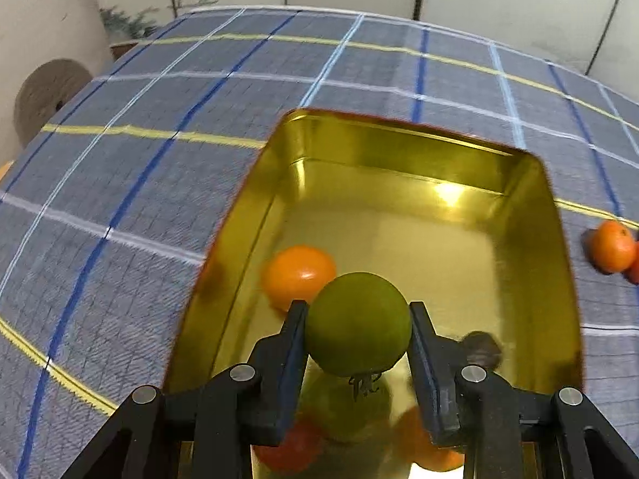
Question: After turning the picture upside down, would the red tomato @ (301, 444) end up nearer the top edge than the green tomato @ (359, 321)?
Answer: yes

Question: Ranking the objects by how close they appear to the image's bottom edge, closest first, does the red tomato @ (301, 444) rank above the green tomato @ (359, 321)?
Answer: yes

